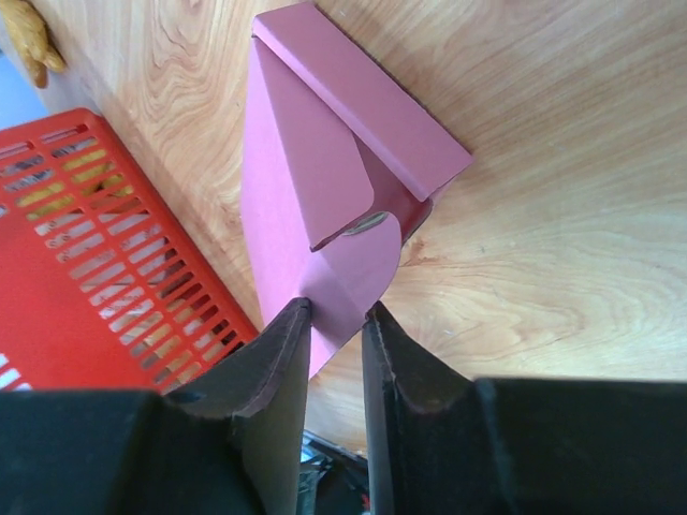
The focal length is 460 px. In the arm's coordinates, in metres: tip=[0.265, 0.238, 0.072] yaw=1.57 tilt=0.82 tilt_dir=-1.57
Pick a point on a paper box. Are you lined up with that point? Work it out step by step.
Paper box: pixel (304, 182)
Where the gripper would land if lowered vertically: (437, 216)
Error right in the picture ≈ -0.018 m
Error up in the picture ≈ 0.035 m
Picture right, in the arm's axes = (cos(yaw), sin(yaw)) = (cos(1.57), sin(1.57)) = (0.001, 1.000)
Picture up, in the arm's axes = (-sin(yaw), cos(yaw)) = (-1.000, 0.001)
Move = error right · picture right + error up · picture up = -0.018 · (0.001, 1.000) + 0.035 · (-1.000, 0.001) = (-0.035, -0.018) m
Goal = tip + move = (0.265, 0.238) + (-0.035, -0.018) = (0.230, 0.220) m
Length of the move = √((-0.035)² + (-0.018)²) = 0.039 m
Lined up (within 0.02 m)? 0.039 ≥ 0.02, so no
